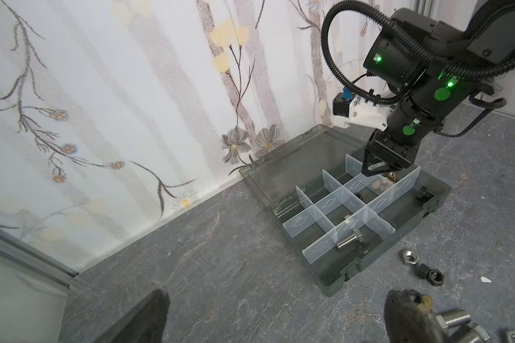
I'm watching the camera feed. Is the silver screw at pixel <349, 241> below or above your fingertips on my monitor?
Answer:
above
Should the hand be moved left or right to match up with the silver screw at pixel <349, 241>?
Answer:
right
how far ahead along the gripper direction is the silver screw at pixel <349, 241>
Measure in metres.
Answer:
0.244
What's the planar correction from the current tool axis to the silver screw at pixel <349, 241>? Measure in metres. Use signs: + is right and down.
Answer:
0.141, 0.195
